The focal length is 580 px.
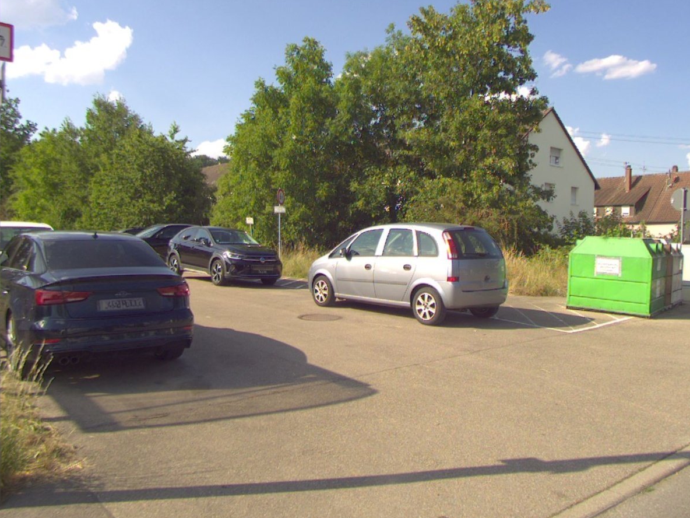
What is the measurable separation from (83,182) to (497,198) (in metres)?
34.4

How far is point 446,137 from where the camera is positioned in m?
25.2

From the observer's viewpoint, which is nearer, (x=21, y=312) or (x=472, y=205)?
(x=21, y=312)

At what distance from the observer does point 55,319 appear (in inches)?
200

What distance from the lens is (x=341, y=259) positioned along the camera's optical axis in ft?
35.7

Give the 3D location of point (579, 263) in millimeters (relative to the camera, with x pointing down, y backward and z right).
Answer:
(81, -11876, 4695)

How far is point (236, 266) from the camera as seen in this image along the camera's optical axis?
14286 millimetres

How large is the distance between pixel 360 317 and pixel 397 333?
139 centimetres

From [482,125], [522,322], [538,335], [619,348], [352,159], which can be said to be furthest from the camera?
[352,159]

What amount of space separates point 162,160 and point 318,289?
3713 centimetres

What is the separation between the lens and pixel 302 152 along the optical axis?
1178 inches

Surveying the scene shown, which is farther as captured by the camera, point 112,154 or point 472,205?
point 112,154

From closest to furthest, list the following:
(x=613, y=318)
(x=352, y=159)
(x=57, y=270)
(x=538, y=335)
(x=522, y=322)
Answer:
(x=57, y=270) < (x=538, y=335) < (x=522, y=322) < (x=613, y=318) < (x=352, y=159)

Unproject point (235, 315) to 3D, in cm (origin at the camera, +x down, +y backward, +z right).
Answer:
(90, -945, -181)

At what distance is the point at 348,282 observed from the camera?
10.7m

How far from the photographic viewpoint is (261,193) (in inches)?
1105

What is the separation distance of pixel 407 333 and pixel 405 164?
18865 mm

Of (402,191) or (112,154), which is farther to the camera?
(112,154)

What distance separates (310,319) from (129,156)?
35.1m

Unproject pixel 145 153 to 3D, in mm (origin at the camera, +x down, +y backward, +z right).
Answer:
(-6962, -38716, -13627)

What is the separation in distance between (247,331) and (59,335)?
3.31 meters

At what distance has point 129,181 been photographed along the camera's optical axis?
39.1m

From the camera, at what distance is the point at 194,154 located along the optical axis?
5142 centimetres
